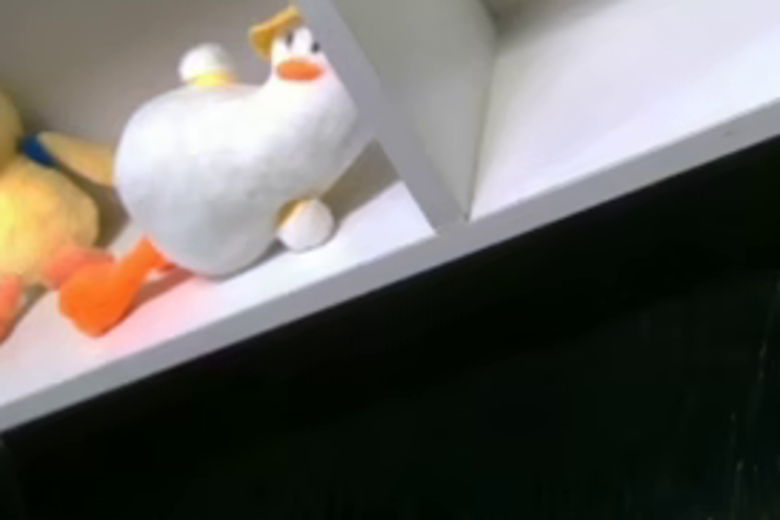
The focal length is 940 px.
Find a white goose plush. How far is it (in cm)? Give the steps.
Location: (232, 150)
Edges: (161, 96), (234, 270)
Apparent span = √((234 - 161)² + (270 - 96)²) = 189 px
True span ≈ 7.5 cm
Depth = focal length · true span / apparent span = 940 · 7.5 / 189 = 37.3 cm
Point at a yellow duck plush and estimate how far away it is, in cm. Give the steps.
Location: (18, 210)
Edges: (10, 98), (10, 330)
Apparent span = 330 - 98 = 232 px
True span ≈ 12.1 cm
Depth = focal length · true span / apparent span = 940 · 12.1 / 232 = 49.0 cm
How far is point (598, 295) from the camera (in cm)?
40.7
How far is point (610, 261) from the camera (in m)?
0.423
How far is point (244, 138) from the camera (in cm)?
35.2
